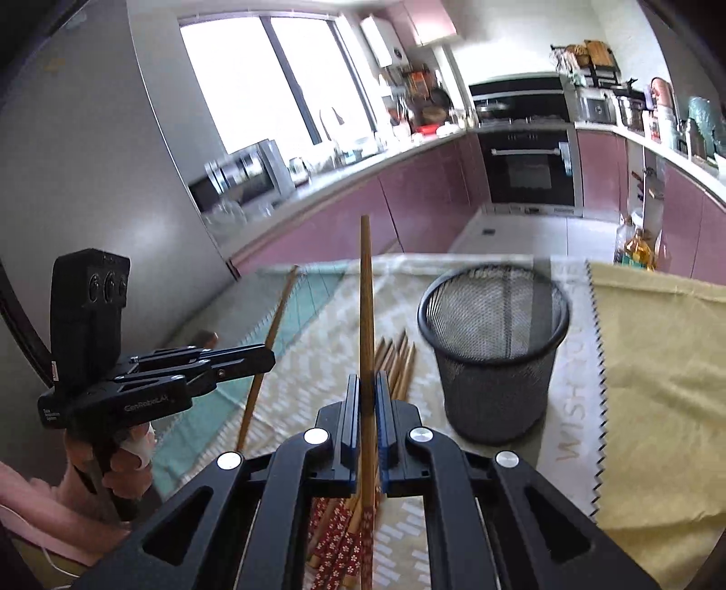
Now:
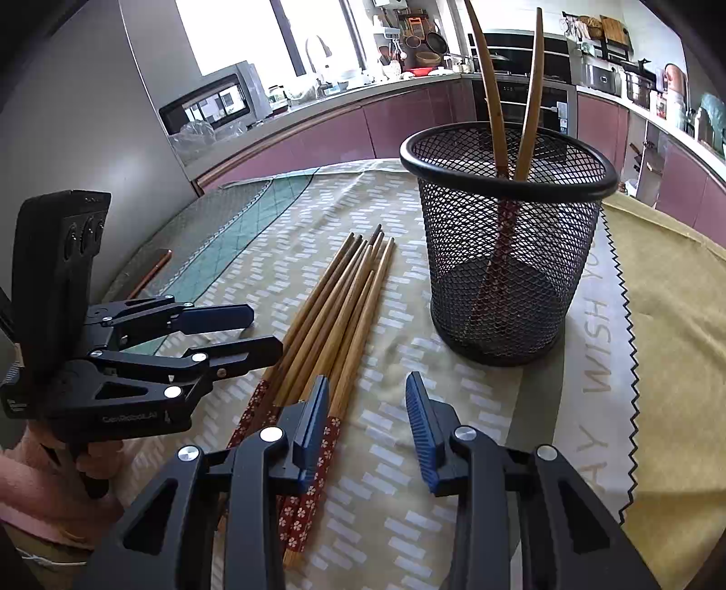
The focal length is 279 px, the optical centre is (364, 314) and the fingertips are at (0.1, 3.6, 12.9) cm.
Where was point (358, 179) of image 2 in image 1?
[383, 280]
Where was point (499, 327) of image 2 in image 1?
[494, 413]
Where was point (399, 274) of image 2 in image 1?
[421, 376]
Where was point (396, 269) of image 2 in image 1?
[418, 371]
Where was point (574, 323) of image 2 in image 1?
[553, 406]
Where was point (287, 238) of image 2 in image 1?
[327, 338]
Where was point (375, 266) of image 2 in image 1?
[402, 369]
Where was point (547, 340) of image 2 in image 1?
[532, 421]
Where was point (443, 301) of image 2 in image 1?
[450, 394]
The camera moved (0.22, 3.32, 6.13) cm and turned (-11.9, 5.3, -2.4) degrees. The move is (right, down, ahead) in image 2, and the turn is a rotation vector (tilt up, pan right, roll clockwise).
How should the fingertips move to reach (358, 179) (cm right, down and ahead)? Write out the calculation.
In image 1: (383, 280)
Lens distortion: too large to triangulate
Depth ≈ 29.5 cm
Right of the camera ≈ -0.7 cm
Down from the camera ≈ -15.6 cm
From the fingertips = (right, down, depth) - fingertips = (-0.7, -15.6, 29.5) - (0.1, 3.6, 12.9) = (-0.8, -19.2, 16.6) cm
Between the fingers? no
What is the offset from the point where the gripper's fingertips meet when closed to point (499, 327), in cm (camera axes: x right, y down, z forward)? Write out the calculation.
In image 1: (494, 413)
Lens distortion: too large to triangulate
Depth ≈ 11.1 cm
Right of the camera ≈ 5.9 cm
Down from the camera ≈ 0.6 cm
From the fingertips = (right, down, depth) - fingertips = (5.9, 0.6, 11.1) - (0.1, 3.6, 12.9) = (5.8, -3.0, -1.8) cm
Between the fingers? no
